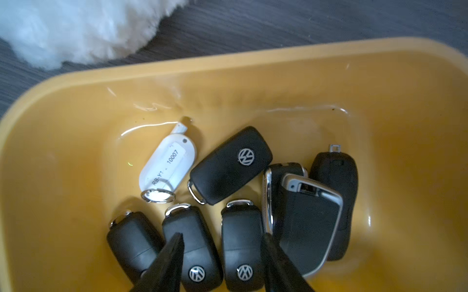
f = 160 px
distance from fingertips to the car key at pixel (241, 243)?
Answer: 0.030 metres
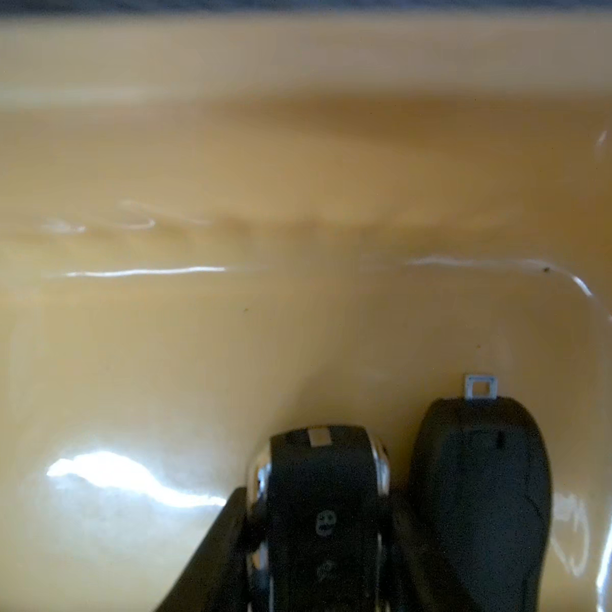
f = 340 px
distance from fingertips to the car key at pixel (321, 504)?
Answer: 0.022 metres
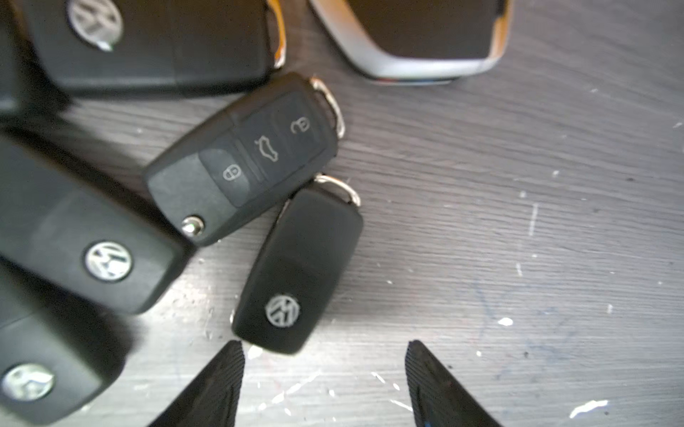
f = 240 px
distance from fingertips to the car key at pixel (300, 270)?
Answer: 0.034 metres
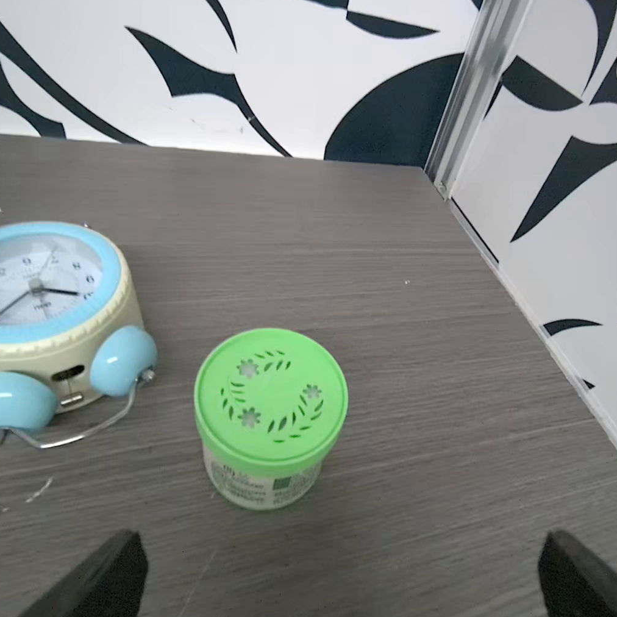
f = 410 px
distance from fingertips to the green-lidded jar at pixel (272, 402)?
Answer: 0.090 metres
